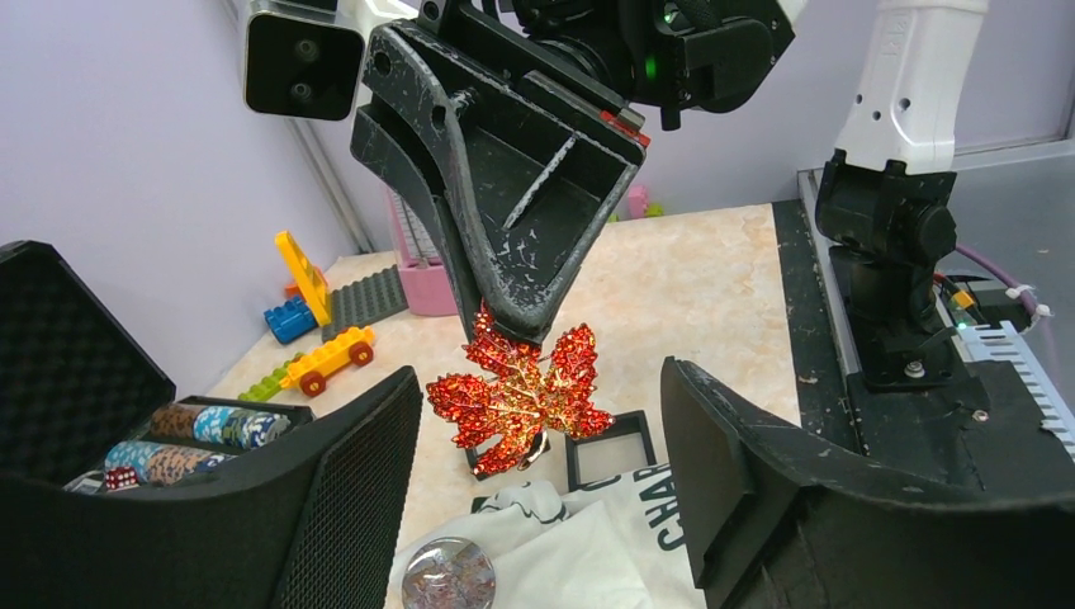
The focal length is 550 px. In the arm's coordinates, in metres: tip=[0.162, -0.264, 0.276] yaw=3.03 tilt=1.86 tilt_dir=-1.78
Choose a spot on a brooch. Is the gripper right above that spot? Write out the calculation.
Brooch: at (521, 396)
Going straight down, the gripper lands at: (546, 375)
Error right in the picture ≈ -0.005 m
Error up in the picture ≈ -0.013 m
Picture right, in the arm's axes = (cos(yaw), sin(yaw)) = (cos(3.03), sin(3.03)) = (-0.994, 0.111)
Picture up, in the arm's axes = (-sin(yaw), cos(yaw)) = (-0.111, -0.994)
Move = error right · picture right + error up · picture up = -0.005 · (-0.994, 0.111) + (-0.013) · (-0.111, -0.994) = (0.006, 0.012) m
New position = tip + move = (0.162, -0.264) + (0.006, 0.012) = (0.168, -0.252) m
Distance to move = √(0.006² + 0.012²) = 0.013 m
Lined up (within 0.02 m)? 0.013 < 0.02, so yes
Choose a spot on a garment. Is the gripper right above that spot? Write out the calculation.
Garment: at (569, 546)
Going straight down, the gripper lands at: (546, 375)
Error right in the picture ≈ -0.043 m, after correcting for the viewing angle (in raw pixels, the point is right of the landing spot)
Error up in the picture ≈ 0.067 m, after correcting for the viewing angle (in raw pixels, the point is below the landing spot)
Picture right, in the arm's axes = (cos(yaw), sin(yaw)) = (cos(3.03), sin(3.03)) = (-0.994, 0.111)
Picture up, in the arm's axes = (-sin(yaw), cos(yaw)) = (-0.111, -0.994)
Move = error right · picture right + error up · picture up = -0.043 · (-0.994, 0.111) + 0.067 · (-0.111, -0.994) = (0.035, -0.071) m
New position = tip + move = (0.162, -0.264) + (0.035, -0.071) = (0.197, -0.335) m
Distance to move = √(0.035² + (-0.071)²) = 0.079 m
Lined up (within 0.02 m)? 0.079 ≥ 0.02, so no
